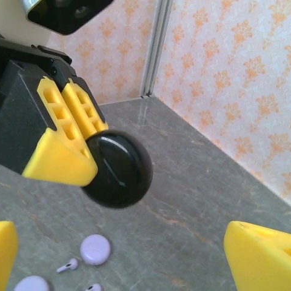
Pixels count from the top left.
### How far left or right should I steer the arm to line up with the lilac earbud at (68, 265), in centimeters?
Left: 8.2 centimeters

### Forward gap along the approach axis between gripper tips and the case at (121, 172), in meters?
0.047 meters

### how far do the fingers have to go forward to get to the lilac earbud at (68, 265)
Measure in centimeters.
18.1 centimeters

